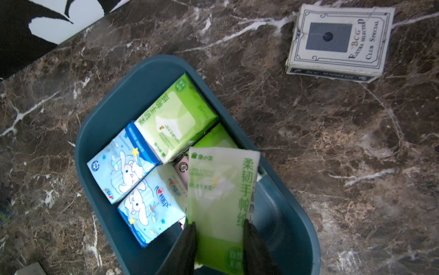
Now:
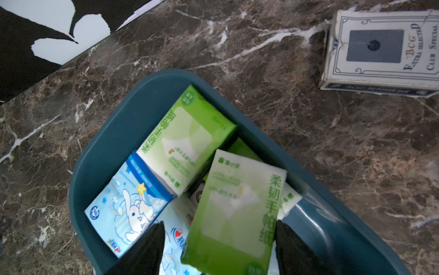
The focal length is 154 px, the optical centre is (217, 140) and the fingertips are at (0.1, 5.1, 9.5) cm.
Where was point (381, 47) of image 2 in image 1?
[333, 38]
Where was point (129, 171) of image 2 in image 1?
[126, 137]
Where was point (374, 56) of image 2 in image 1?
[327, 46]
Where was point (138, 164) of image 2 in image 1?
[134, 132]
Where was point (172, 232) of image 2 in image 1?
[155, 189]
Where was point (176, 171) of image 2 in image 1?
[163, 144]
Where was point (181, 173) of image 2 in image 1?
[167, 146]
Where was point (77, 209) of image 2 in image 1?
[81, 164]
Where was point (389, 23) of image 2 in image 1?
[342, 18]
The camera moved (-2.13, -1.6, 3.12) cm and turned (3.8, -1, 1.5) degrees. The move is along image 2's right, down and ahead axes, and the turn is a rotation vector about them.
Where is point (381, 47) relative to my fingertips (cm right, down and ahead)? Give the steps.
Same point in image 1: (333, 38)
Lens distortion: small
Corrected for the turn = (333, 38) rotated by (-3.8, 1, -1.5) degrees = (330, 48)
Parallax in x = 330 - 381 = -51 px
Pixels from centre = 330 - 217 = 113 px
Depth = (focal length * move right - pixels from centre * move ahead) / parallax = (154 * (-2.13) - 113 * 3.12) / (-51) = (-328.02 - 352.56) / (-51) = -680.58 / (-51) = 13.3 cm
Right of the camera ≈ 14.2 cm
Down from the camera ≈ -7.5 cm
From the fingertips = (right, down, depth) - fingertips = (14.2, -7.5, 13.3) - (0.1, 5.1, 9.5) = (14.1, -12.6, 3.8) cm
Between the fingers? no
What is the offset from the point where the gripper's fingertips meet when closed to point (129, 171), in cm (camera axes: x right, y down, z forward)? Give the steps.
Same point in image 1: (126, 137)
Lens distortion: small
Corrected for the turn = (126, 137) rotated by (-3.8, 1, -1.5) degrees = (130, 150)
Parallax in y = 150 - 171 = -21 px
Pixels from centre = 150 - 140 = 10 px
Depth = (focal length * move down - pixels from centre * move ahead) / parallax = (154 * (-1.6) - 10 * 3.12) / (-21) = (-246.4 - 31.2) / (-21) = -277.6 / (-21) = 13.2 cm
Right of the camera ≈ -7.5 cm
Down from the camera ≈ 2.5 cm
From the fingertips = (right, down, depth) - fingertips = (-7.5, 2.5, 13.2) - (0.1, 5.1, 9.5) = (-7.6, -2.6, 3.7) cm
Between the fingers? no
